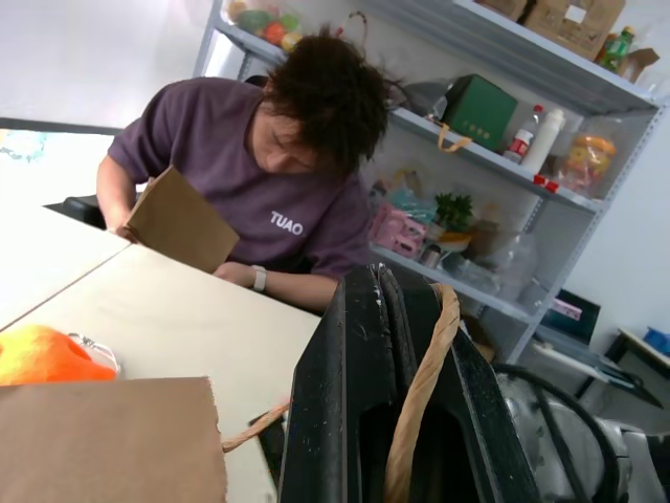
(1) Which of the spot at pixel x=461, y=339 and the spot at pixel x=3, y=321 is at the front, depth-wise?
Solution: spot at pixel x=461, y=339
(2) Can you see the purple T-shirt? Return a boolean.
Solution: True
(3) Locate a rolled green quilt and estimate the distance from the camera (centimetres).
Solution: No rolled green quilt in view.
